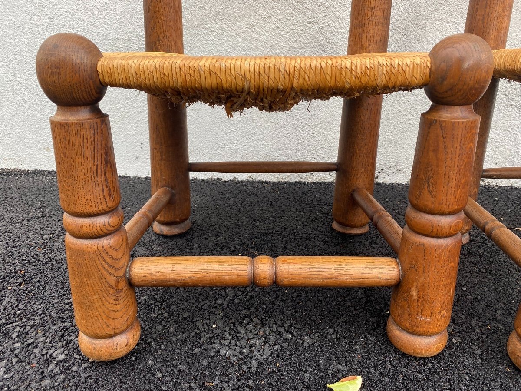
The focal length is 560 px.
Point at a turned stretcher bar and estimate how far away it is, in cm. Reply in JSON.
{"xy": [262, 270], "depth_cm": 75.3}
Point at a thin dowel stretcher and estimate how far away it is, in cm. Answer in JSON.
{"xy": [263, 167], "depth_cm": 112.0}
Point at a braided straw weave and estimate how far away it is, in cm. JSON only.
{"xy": [261, 78], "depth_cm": 64.6}
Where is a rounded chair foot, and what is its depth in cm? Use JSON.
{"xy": [110, 344], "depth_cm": 75.2}
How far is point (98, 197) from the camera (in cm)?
70.3
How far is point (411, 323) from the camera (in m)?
0.763
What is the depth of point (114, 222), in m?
0.722
